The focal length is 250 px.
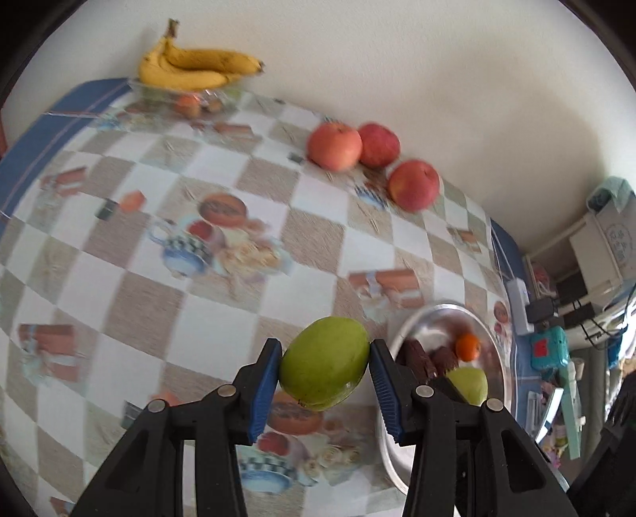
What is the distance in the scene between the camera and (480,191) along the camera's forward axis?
18.07 inches

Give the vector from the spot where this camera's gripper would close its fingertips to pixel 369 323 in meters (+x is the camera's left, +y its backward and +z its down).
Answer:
(-0.050, -0.118, 0.010)

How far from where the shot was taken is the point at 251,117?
31.6cm

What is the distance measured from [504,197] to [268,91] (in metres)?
0.58

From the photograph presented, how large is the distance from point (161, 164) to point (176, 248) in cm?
12.3

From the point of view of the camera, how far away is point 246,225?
0.776ft

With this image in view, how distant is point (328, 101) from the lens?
35.8cm

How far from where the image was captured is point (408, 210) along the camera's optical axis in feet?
1.13

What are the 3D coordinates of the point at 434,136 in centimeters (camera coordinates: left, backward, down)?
(-21.7, -37.9, -27.8)

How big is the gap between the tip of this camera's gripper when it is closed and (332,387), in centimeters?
3.4

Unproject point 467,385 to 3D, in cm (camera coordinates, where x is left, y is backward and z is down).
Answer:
(-9.2, -12.5, 6.7)

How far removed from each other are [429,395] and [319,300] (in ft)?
0.56

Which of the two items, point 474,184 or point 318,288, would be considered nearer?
point 318,288

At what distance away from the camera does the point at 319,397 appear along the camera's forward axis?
0.10m

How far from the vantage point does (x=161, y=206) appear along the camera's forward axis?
20.5cm

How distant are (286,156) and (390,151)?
158mm

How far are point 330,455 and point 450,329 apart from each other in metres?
0.21

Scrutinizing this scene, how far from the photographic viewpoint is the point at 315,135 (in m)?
0.28

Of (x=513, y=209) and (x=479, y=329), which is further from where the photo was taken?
(x=513, y=209)

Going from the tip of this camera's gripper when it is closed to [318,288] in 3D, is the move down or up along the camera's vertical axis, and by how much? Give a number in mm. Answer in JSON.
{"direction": "up", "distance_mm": 26}

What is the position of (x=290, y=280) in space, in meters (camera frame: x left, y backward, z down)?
(0.031, -0.233, 0.000)

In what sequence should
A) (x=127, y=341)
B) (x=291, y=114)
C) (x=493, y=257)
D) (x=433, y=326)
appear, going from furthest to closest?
1. (x=493, y=257)
2. (x=291, y=114)
3. (x=433, y=326)
4. (x=127, y=341)

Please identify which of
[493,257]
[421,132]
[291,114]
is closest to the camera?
[291,114]

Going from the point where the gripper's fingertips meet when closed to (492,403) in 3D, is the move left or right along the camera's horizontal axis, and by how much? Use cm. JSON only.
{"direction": "right", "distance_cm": 5.9}

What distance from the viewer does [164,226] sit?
0.20 meters

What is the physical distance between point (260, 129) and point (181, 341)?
30.9 centimetres
